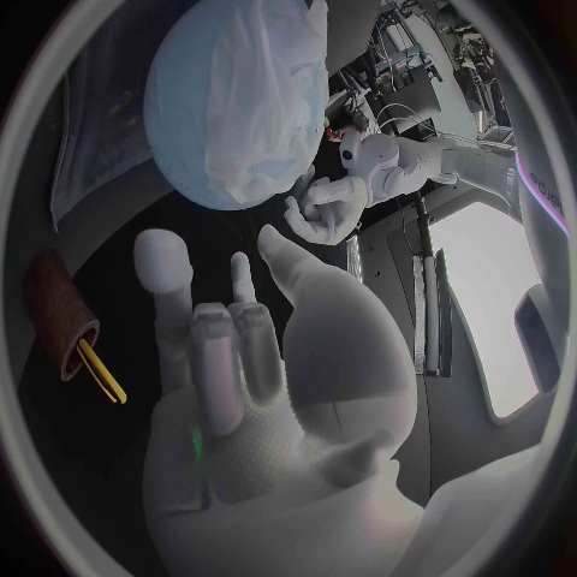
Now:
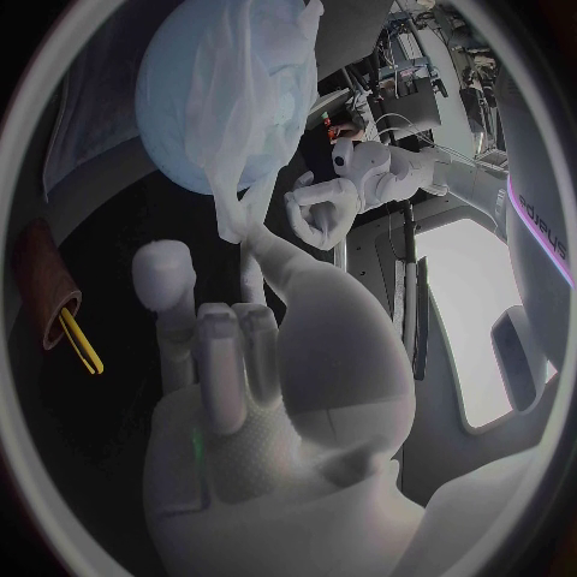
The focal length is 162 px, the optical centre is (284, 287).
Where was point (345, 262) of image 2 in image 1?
[359, 266]
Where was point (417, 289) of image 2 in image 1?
[437, 283]
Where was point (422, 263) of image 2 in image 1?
[440, 256]
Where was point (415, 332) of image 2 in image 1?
[438, 327]
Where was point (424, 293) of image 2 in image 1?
[445, 287]
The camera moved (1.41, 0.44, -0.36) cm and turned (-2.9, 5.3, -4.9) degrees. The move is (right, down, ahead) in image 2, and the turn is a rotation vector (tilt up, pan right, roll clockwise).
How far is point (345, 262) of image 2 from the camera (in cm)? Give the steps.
Same point in image 1: (359, 266)
Lens distortion: small
Corrected for the turn = (359, 266) rotated by (2.9, -5.3, 4.9) degrees = (344, 264)
Shift in y = 264 - 262 = 2 px, too small to triangulate
Estimated depth ~ 234.9 cm
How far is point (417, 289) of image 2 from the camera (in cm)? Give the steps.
Same point in image 1: (437, 283)
Lens distortion: too large to triangulate
Estimated depth ~ 48.8 cm
